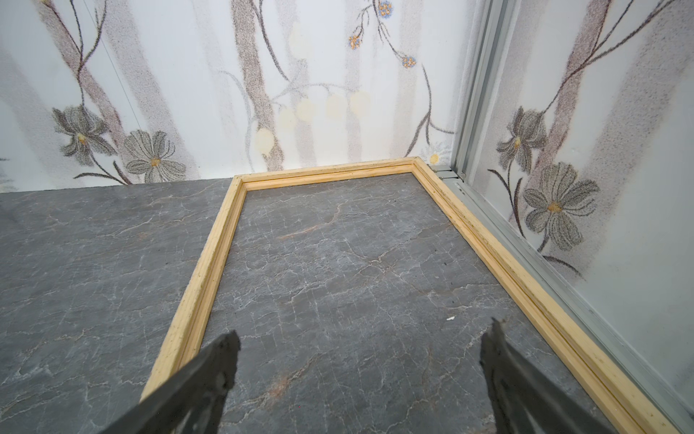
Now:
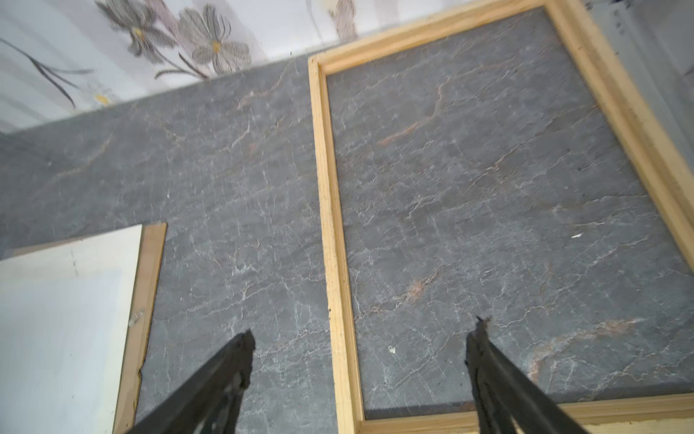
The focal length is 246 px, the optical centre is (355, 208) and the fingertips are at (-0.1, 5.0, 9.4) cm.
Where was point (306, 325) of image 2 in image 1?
out of view
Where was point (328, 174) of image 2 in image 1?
[213, 255]
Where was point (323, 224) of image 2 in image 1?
[183, 301]
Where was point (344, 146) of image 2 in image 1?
[243, 239]
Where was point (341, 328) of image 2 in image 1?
out of view
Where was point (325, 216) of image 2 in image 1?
[189, 292]
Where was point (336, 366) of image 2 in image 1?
out of view
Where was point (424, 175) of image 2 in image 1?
[314, 264]
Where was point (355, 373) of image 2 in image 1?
out of view
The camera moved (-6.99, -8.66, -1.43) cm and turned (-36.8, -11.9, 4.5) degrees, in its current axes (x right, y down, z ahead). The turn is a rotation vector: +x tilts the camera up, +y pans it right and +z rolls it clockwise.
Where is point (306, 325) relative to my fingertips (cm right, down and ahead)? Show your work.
Match in image 1: out of view, so can't triangulate
Estimated depth ≈ 26.2 cm
Right of the camera ≈ -5.2 cm
Down from the camera ≈ 11.7 cm
Offset = (right, down, depth) − fingertips = (-5.2, 11.7, 26.2) − (-0.1, 5.0, 9.4) = (-5.1, 6.7, 16.8) cm
Between the fingers? no
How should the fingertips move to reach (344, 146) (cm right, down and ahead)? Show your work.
Match in image 1: (243, 239)
Lens distortion: small, but non-square pixels can throw off triangulation
Estimated depth ≈ 31.9 cm
Right of the camera ≈ -1.5 cm
Down from the camera ≈ -7.5 cm
Offset = (right, down, depth) − fingertips = (-1.5, -7.5, 31.9) − (-0.1, 5.0, 9.4) = (-1.4, -12.5, 22.5) cm
Between the fingers? no
